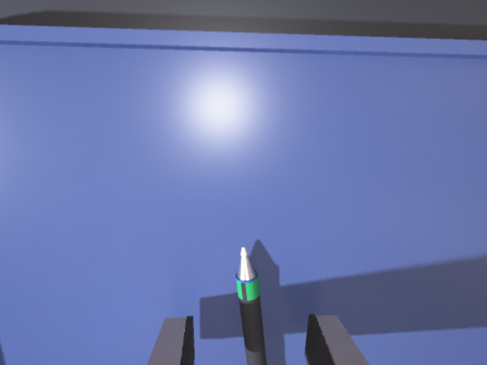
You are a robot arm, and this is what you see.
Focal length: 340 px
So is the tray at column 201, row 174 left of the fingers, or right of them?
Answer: Left
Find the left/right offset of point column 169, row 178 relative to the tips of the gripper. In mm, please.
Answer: Left by 25 mm
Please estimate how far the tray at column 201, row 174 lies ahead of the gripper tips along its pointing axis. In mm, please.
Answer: 8 mm
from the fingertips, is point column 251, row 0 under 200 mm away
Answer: Yes
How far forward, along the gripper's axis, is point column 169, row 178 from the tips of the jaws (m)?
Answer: 0.008 m
